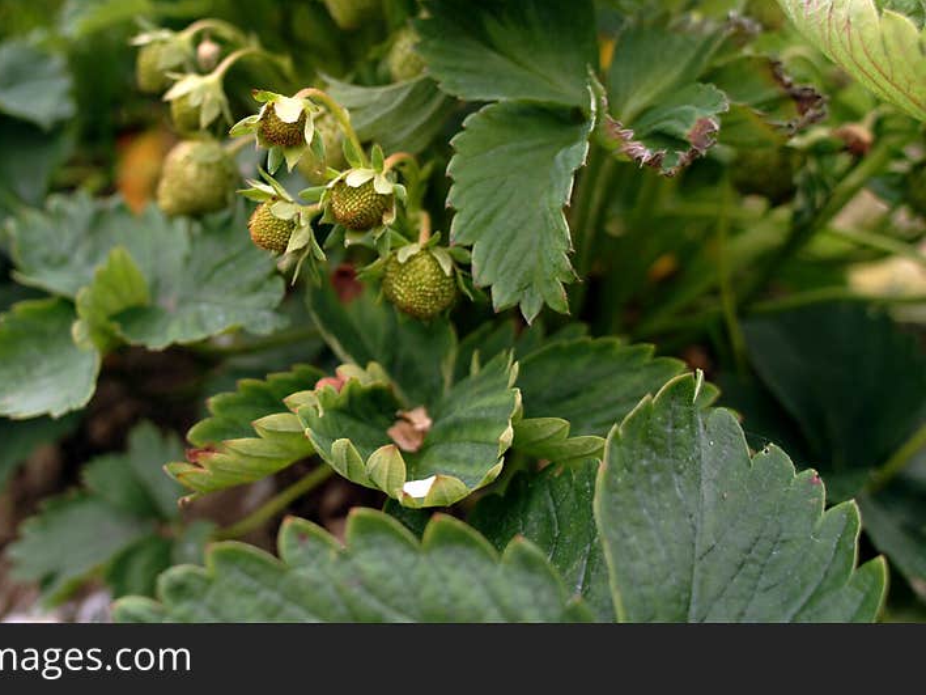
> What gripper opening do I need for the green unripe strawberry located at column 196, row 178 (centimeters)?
1.8 cm
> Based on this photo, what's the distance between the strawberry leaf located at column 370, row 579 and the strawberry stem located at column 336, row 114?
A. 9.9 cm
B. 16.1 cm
A.
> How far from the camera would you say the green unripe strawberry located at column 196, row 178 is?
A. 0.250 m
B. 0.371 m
B.
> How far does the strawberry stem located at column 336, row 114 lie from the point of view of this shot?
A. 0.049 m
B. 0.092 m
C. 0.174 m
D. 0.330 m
D.
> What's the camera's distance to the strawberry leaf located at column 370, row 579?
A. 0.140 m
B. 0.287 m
B.
